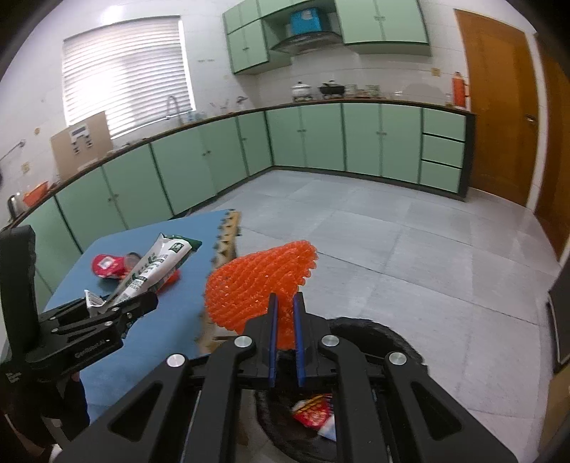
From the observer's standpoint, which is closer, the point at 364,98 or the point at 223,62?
the point at 364,98

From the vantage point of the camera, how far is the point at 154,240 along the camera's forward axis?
0.48 meters

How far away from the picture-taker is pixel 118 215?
51.27 inches

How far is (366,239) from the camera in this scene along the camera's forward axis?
1.20 m

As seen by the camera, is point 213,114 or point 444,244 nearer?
point 444,244

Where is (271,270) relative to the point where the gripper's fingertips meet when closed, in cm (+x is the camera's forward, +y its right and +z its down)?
(0.8, -1.0, -1.9)

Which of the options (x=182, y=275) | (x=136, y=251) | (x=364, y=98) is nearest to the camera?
(x=182, y=275)

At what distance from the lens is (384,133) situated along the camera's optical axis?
156.3cm

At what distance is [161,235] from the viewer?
21.1cm

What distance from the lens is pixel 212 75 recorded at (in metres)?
1.97

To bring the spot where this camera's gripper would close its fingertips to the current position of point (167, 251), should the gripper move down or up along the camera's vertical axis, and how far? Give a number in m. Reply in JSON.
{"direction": "up", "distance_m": 0.028}

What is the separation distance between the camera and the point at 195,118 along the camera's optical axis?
2027 millimetres

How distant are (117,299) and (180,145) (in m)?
1.79

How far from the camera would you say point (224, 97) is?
7.272ft

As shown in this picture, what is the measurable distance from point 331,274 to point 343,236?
1.058ft

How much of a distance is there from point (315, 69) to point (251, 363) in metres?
2.87

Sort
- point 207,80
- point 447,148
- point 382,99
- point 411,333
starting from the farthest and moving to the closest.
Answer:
point 207,80
point 382,99
point 447,148
point 411,333

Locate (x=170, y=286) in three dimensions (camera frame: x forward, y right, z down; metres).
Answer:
(0.327, -0.192, 0.073)

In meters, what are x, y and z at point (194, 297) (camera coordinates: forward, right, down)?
(0.296, -0.134, 0.080)

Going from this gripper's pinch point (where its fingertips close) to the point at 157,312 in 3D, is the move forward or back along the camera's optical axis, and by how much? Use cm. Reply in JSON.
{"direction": "forward", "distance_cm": 15.3}

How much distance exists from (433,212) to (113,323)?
173.9cm

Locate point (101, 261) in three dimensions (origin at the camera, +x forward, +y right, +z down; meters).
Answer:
(0.347, -0.395, 0.040)

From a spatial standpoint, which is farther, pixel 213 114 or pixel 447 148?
pixel 213 114

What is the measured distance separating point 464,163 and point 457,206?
0.36m

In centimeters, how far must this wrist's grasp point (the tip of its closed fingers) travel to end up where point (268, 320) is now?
3.6

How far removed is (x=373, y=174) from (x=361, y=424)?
2101 millimetres

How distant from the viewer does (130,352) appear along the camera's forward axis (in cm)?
22.3
